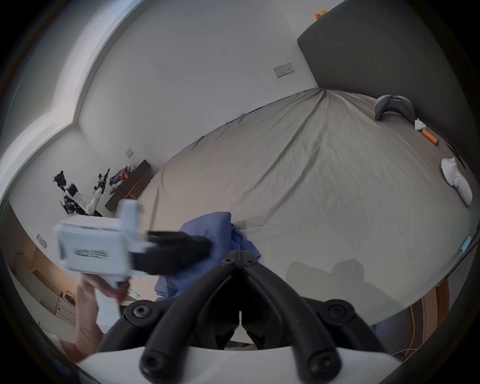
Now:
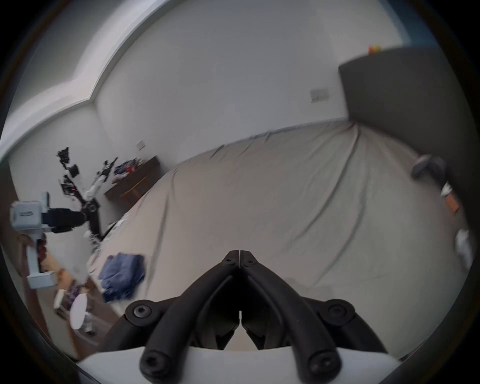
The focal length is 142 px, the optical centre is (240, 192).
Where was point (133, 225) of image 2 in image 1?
hidden
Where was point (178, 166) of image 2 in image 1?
[166, 164]
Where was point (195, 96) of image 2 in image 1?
[169, 97]
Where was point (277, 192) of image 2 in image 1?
[240, 160]
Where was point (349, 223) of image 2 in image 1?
[300, 168]
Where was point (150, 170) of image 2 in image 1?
[142, 173]
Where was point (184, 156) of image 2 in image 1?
[170, 154]
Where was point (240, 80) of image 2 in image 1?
[206, 73]
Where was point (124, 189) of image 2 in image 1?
[121, 196]
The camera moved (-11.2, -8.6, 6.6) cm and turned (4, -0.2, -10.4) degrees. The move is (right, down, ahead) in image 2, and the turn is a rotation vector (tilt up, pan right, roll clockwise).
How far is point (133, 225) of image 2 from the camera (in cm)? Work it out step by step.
In image 1: hidden, so can't triangulate
Depth by eye: about 71.6 cm
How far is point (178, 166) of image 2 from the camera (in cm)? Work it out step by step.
In image 1: (166, 164)
Lens distortion: too large to triangulate
Depth by eye: about 149.1 cm
